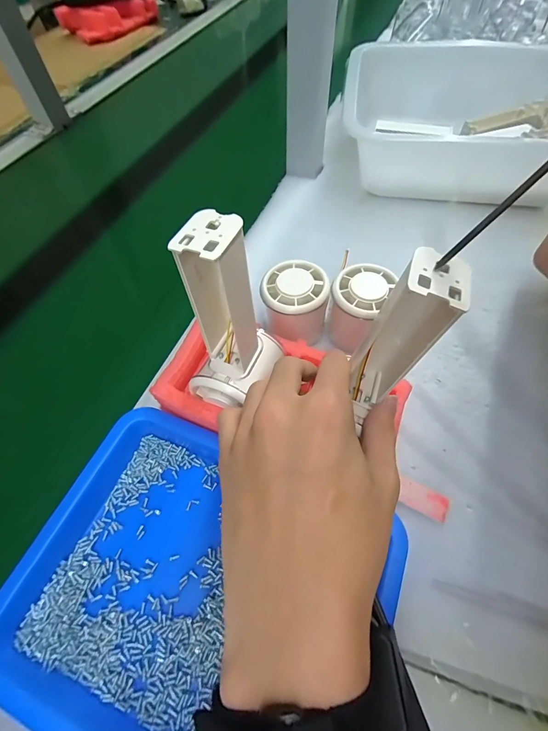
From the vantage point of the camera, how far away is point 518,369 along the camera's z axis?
30.4cm

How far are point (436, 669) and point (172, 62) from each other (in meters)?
0.983

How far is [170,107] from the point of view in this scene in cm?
71.1

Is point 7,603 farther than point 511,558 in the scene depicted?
No

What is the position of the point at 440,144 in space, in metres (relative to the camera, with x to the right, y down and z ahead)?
(0.168, -0.223, 0.343)

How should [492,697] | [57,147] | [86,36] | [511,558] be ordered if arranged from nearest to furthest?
[492,697], [511,558], [57,147], [86,36]

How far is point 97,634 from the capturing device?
0.209 meters

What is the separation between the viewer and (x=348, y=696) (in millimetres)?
113

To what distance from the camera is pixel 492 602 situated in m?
0.219

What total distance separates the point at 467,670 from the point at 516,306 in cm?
30.1

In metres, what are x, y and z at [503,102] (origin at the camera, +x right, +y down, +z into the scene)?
(0.327, -0.375, 0.485)

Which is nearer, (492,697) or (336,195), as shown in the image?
(492,697)

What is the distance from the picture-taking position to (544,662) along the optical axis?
204mm

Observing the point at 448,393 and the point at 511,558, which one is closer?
the point at 511,558

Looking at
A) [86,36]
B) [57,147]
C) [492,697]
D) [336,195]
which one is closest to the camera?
[492,697]

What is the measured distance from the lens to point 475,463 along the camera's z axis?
0.863 ft

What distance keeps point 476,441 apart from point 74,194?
757mm

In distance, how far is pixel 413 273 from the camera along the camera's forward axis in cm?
14.3

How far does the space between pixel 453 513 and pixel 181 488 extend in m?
0.201

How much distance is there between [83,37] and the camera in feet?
2.375

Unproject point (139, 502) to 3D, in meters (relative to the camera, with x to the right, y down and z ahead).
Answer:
(-0.099, 0.101, 0.251)

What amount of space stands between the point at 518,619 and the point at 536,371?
19.5 cm

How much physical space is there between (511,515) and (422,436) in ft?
0.254
